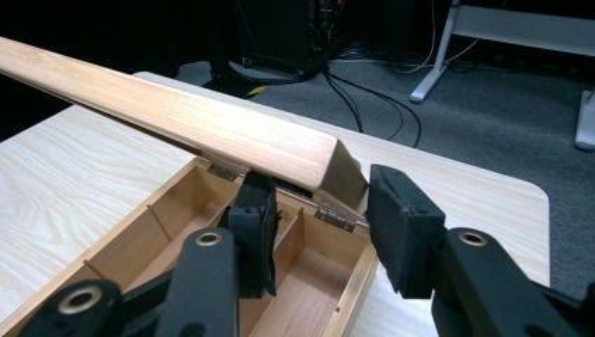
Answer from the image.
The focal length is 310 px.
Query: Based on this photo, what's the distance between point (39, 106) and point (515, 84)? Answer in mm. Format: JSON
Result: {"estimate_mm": 2243}
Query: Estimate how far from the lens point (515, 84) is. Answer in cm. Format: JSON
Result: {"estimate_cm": 165.2}
